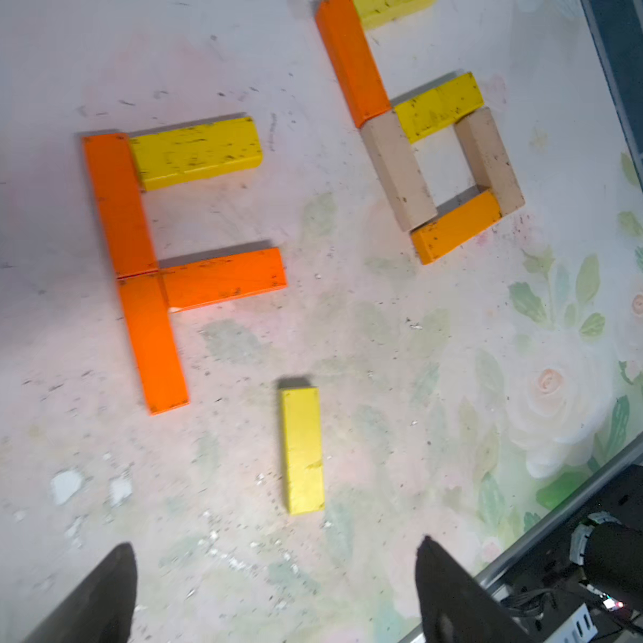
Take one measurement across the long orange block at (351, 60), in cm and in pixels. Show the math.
True size ≈ 3.2 cm
Opposite edges: (333, 67), (371, 53)
Apparent size = √((371 − 333)² + (67 − 53)²) = 40 px
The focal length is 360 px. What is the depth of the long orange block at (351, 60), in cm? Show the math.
Depth = focal length × true size / apparent size = 360 × 3.2 / 40 = 28.8 cm
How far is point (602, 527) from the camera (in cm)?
34.0
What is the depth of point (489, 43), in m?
0.341
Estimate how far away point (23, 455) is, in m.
0.236
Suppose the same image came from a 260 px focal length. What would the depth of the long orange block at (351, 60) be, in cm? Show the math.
Depth = focal length × true size / apparent size = 260 × 3.2 / 40 = 20.8 cm
